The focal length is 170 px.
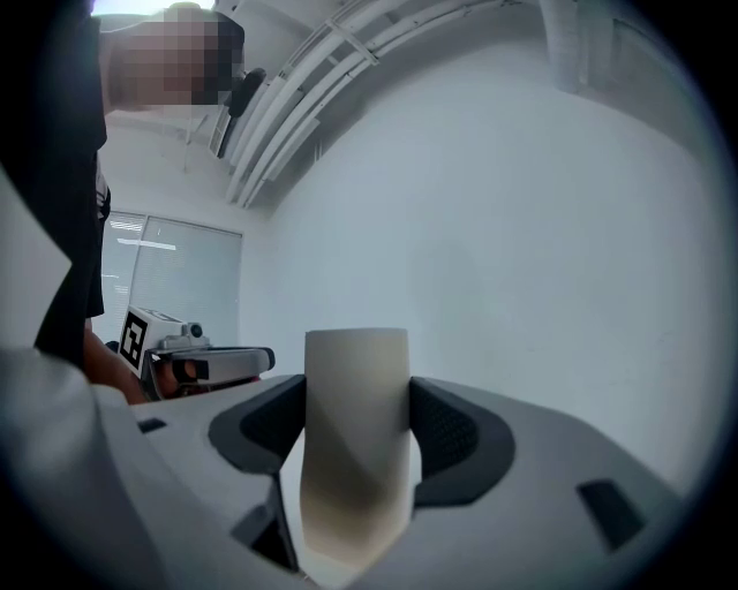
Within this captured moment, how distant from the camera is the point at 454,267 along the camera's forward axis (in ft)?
1.875

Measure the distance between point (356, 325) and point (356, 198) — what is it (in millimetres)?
694

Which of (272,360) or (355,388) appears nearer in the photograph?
(355,388)

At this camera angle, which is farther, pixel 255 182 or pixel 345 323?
pixel 255 182

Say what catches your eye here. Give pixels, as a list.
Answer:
- upright beige cup (354, 443)

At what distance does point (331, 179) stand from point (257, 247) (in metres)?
1.246

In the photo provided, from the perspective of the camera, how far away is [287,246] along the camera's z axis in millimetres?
1405

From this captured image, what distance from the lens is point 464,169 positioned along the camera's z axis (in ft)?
1.793

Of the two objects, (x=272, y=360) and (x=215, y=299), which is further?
(x=215, y=299)

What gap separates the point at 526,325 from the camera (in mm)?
416

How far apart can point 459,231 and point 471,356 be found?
17.24 inches

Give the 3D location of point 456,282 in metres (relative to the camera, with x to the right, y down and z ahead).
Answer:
(0.305, -0.037, 0.567)

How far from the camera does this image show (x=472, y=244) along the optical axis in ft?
1.760

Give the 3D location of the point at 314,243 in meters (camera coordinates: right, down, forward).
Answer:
(-0.366, -0.339, 1.135)

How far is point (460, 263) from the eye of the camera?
56.0 centimetres

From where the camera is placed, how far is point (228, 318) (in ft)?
4.849

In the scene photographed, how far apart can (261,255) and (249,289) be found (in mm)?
424

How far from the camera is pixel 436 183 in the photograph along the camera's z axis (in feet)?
2.038
